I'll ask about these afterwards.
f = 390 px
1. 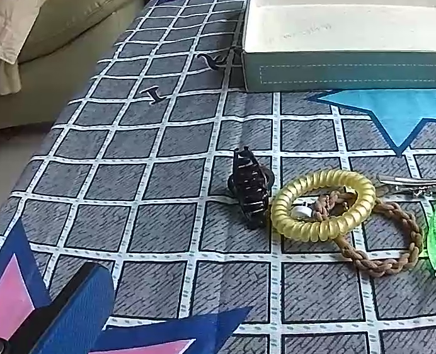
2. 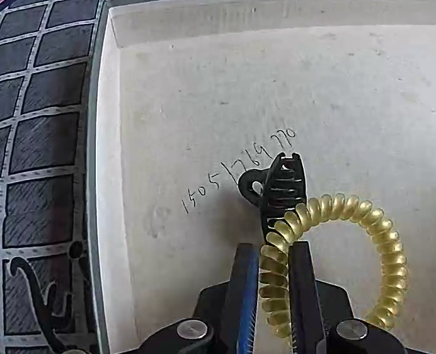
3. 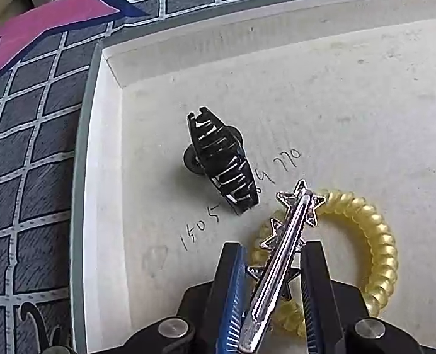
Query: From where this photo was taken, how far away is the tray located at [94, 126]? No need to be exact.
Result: roughly 169 millimeters
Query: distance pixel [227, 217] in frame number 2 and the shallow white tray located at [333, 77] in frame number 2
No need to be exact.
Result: roughly 102 millimeters
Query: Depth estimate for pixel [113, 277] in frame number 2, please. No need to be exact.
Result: roughly 132 millimeters
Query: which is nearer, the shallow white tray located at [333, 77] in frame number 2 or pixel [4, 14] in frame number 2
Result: the shallow white tray located at [333, 77] in frame number 2
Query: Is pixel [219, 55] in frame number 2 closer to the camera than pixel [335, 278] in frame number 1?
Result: no
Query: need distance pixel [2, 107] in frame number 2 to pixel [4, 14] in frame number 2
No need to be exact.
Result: roughly 105 millimeters
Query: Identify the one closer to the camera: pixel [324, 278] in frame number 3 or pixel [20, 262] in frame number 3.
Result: pixel [324, 278] in frame number 3
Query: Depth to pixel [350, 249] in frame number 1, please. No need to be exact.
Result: roughly 178 millimeters
